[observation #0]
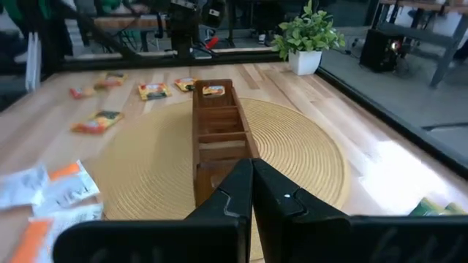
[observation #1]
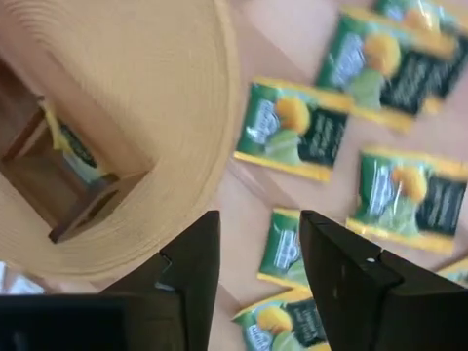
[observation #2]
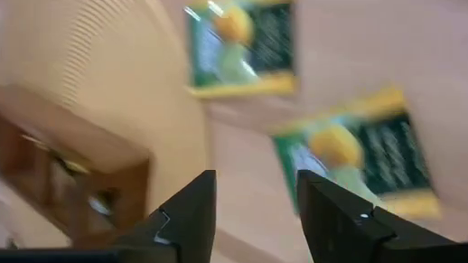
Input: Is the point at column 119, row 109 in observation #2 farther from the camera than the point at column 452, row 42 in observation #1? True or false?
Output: true
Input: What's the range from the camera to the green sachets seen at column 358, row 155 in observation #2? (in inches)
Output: 6.2 in
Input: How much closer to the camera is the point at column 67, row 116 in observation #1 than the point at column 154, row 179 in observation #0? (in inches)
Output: 3.3 in
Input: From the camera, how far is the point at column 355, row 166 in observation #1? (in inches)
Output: 9.4 in
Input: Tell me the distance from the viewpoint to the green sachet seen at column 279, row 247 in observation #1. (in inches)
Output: 10.3 in
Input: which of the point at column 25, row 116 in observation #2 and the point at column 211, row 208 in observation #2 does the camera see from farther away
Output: the point at column 25, row 116 in observation #2
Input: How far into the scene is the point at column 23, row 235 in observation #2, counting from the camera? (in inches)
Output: 15.8 in
